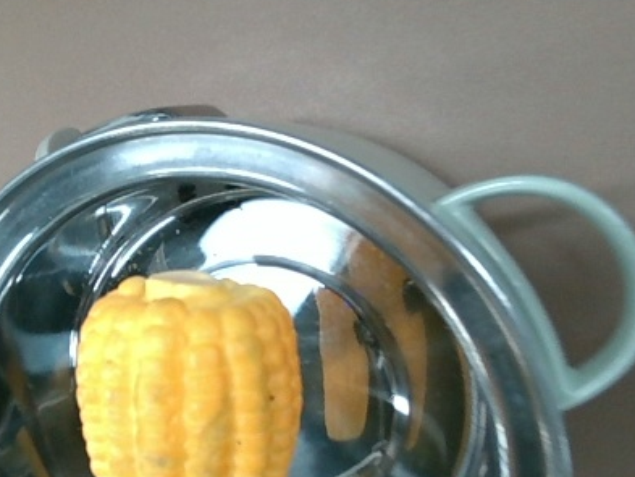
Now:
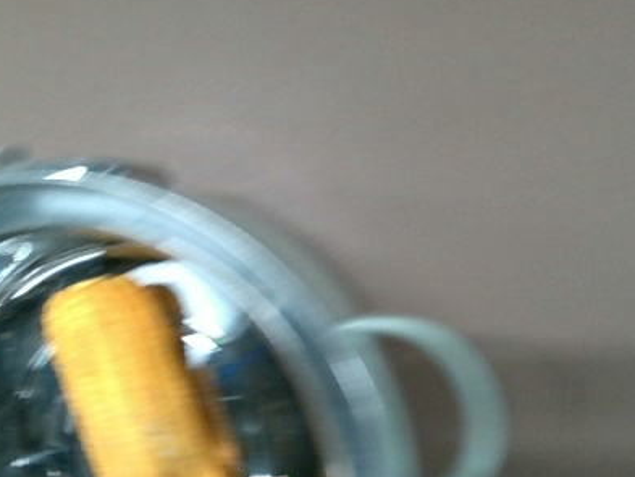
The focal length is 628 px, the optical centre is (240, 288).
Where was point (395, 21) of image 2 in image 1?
out of view
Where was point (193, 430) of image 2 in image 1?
moved
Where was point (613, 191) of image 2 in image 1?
out of view
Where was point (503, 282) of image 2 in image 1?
[625, 123]
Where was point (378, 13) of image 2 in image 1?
out of view
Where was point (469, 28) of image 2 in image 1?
out of view
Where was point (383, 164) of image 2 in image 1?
[453, 32]
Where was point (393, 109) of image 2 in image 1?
out of view
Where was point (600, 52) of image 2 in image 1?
out of view
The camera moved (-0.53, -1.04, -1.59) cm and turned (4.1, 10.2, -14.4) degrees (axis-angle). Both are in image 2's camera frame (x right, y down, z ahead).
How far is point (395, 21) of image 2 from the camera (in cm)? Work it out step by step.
Same point in image 1: out of view, so can't triangulate
Depth: about 31.8 cm
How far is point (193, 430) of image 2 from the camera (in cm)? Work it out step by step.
Same point in image 1: it moved, so can't triangulate
Depth: about 24.8 cm
